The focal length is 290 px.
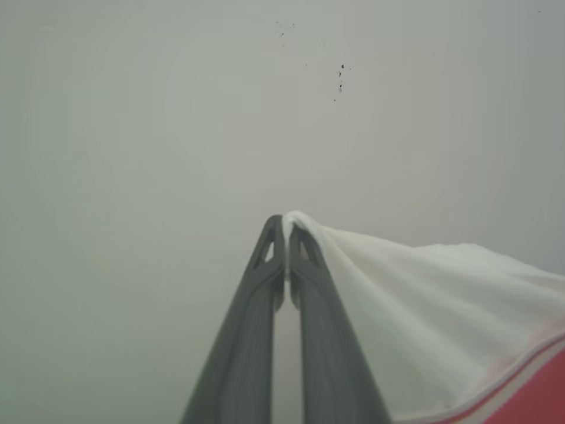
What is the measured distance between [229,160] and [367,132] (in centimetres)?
23.8

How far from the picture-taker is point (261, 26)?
1.395 ft

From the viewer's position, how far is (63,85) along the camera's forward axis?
0.419m

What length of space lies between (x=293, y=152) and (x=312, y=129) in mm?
48

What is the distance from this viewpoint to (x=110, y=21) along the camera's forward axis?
0.403m

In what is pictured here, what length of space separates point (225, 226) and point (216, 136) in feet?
0.491

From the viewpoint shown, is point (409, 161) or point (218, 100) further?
point (409, 161)

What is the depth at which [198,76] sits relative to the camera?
43.2 centimetres

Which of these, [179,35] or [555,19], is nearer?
[179,35]

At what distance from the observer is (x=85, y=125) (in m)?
0.435

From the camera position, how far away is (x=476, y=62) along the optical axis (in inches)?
19.01

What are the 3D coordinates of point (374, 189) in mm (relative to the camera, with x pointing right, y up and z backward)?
(163, 41, -505)

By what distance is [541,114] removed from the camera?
1.662 ft

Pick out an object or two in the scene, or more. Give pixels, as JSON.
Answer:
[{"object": "white sleeve", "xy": [451, 311]}]

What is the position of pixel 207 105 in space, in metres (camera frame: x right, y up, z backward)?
(-0.115, 0.164, -0.443)

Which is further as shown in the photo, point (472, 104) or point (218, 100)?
point (472, 104)

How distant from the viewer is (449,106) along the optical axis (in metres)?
0.494

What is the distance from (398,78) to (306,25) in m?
0.176
